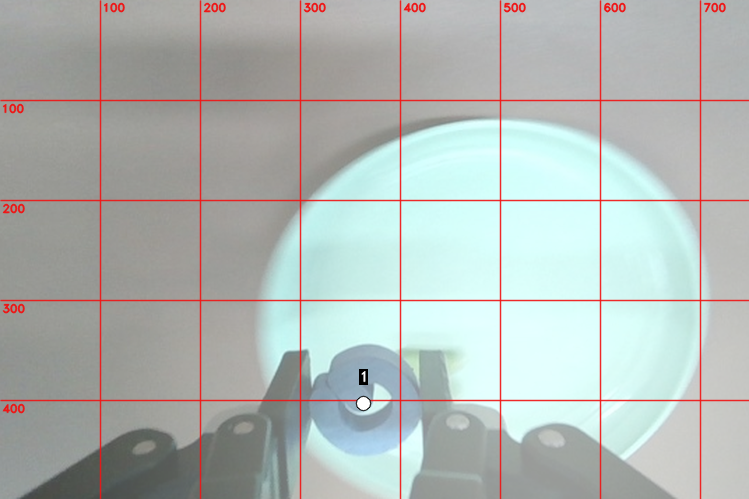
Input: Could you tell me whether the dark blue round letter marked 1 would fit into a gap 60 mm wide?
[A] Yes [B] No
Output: A
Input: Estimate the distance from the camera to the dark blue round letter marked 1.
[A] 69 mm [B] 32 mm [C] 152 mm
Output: C
